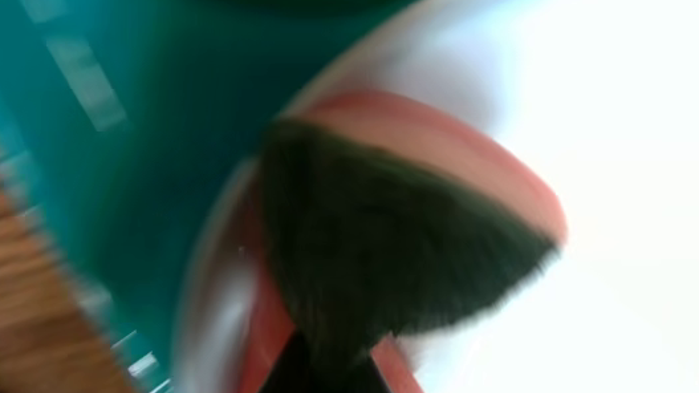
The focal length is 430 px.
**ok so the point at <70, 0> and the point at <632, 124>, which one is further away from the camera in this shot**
The point at <632, 124>.

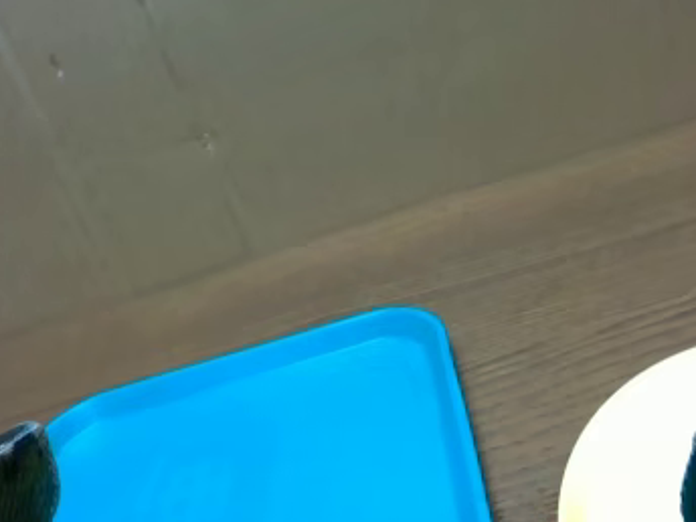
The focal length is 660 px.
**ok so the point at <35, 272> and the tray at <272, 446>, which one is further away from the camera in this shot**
The point at <35, 272>.

